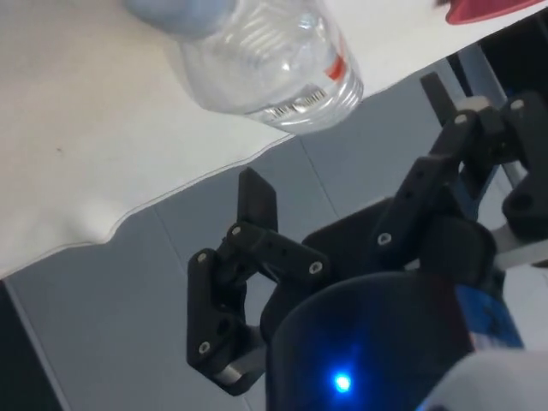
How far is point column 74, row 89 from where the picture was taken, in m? 0.262 meters.
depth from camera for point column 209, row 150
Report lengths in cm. 52.6 centimeters.
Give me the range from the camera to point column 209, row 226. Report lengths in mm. 1174 millimeters.
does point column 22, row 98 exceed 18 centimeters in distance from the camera Yes.
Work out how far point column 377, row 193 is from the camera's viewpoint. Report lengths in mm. 1152 millimeters.
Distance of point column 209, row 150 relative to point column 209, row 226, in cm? 65.9 centimeters.
